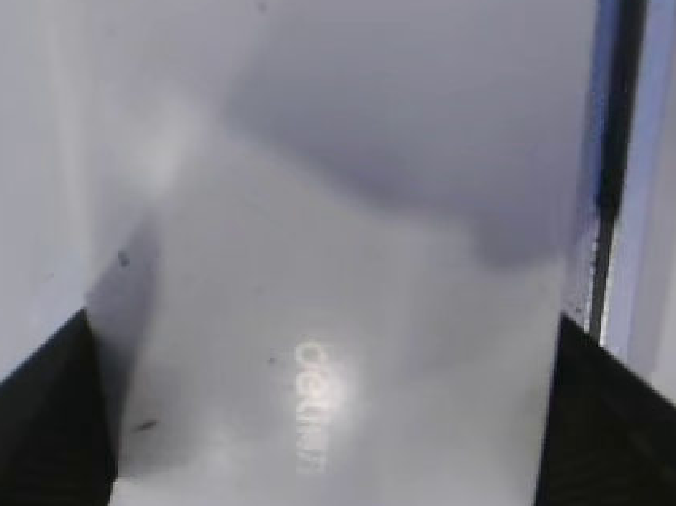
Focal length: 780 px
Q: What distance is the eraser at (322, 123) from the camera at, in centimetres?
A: 8.9 cm
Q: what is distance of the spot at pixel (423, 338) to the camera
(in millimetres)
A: 102 mm
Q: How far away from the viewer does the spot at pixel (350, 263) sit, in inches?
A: 3.8 in
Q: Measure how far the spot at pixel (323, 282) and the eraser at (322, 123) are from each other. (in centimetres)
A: 2.1 cm
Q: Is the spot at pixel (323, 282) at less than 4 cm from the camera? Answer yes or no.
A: no
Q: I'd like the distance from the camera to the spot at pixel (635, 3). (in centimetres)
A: 11.4 cm
